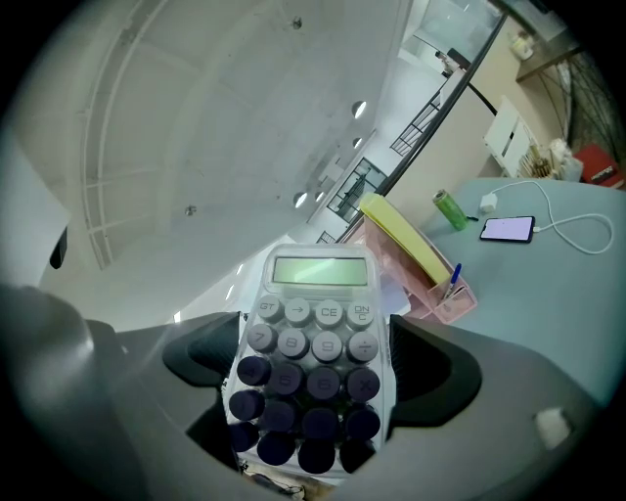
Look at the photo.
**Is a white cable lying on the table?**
Yes, a white cable is lying on the table.

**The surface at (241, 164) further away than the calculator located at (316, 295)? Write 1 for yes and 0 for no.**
1

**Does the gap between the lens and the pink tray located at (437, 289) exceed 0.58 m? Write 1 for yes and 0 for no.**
0

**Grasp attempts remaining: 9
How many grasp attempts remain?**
9 grasp attempts remain.

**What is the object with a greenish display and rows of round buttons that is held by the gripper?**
The object is a calculator.

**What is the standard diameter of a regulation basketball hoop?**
A regulation basketball hoop has an inner diameter of 18 inches, or approximately 45.7 centimetres.

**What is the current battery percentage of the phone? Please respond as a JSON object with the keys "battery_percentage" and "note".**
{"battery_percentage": null, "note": "The battery percentage of the phone cannot be determined from the photo."}

